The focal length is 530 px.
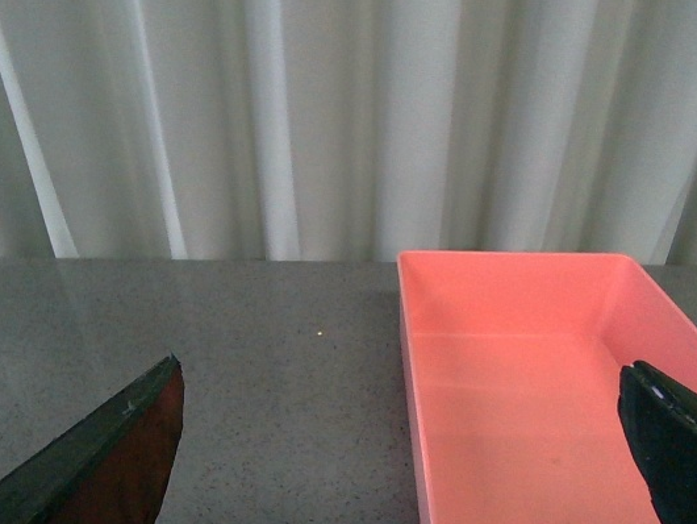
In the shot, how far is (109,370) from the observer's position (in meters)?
0.536

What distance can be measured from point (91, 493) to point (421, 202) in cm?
63.7

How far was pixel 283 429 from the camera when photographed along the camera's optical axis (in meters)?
0.466

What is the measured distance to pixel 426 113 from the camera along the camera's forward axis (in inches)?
24.57

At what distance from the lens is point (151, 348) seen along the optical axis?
0.566 m

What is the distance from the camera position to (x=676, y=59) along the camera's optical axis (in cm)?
59.4

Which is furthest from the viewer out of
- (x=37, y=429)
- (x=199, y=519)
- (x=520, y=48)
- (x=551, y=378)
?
(x=520, y=48)

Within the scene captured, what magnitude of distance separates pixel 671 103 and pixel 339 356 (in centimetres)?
49.2

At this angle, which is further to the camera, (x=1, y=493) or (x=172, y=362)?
(x=172, y=362)

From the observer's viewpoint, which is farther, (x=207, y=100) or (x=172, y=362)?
(x=207, y=100)

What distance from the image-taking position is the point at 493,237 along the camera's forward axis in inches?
28.92

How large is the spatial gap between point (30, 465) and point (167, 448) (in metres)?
0.025

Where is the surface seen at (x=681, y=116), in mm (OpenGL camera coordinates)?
(396, 173, -613)

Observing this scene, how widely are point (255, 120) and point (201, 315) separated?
24.6 centimetres

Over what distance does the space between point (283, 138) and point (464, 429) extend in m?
0.390

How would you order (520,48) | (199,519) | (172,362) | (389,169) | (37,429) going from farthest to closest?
(389,169)
(520,48)
(37,429)
(199,519)
(172,362)

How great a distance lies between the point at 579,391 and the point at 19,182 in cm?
73.9

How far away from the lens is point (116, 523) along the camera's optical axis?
0.260 ft

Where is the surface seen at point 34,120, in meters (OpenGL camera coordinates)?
(-0.375, 0.169, -0.621)

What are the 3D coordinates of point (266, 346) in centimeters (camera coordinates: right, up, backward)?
(-8.8, -9.1, -56.6)

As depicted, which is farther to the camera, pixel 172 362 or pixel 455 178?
pixel 455 178

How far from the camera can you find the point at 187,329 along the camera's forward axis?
593mm

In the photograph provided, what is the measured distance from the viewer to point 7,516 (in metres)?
0.063
